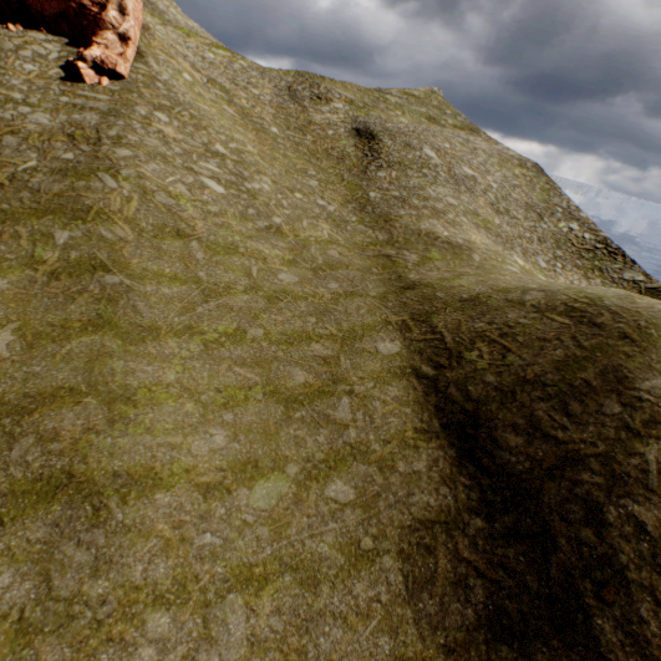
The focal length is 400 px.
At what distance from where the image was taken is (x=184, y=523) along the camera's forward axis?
488 inches

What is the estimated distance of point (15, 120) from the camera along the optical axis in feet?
71.7

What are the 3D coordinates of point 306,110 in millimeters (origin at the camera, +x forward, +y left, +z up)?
(42712, 2498, 24164)

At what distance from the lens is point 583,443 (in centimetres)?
1357

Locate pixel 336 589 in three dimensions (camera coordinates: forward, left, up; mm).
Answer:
(12341, -221, -7782)

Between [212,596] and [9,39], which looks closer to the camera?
[212,596]

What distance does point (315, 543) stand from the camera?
12989 millimetres

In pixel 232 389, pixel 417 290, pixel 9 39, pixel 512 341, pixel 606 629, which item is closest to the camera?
pixel 606 629

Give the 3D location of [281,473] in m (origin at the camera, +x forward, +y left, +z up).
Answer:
(14.14, 1.65, -4.94)

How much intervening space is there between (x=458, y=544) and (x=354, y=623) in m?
3.93

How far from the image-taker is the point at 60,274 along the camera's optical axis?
16.8 meters

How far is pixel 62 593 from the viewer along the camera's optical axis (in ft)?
35.4

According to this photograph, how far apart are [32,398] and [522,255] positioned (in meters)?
35.7

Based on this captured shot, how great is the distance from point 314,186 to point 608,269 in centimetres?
2973

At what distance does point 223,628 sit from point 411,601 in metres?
5.46

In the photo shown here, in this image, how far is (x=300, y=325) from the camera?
19.3 metres

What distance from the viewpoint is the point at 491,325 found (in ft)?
59.3

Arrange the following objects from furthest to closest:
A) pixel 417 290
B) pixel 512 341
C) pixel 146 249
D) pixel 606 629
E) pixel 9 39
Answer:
pixel 9 39 > pixel 417 290 > pixel 146 249 > pixel 512 341 > pixel 606 629

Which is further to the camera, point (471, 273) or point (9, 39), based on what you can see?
point (9, 39)

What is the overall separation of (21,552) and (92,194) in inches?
608

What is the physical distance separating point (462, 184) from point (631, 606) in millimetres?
34595

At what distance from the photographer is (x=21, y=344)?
1474 centimetres

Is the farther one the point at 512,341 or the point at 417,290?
the point at 417,290
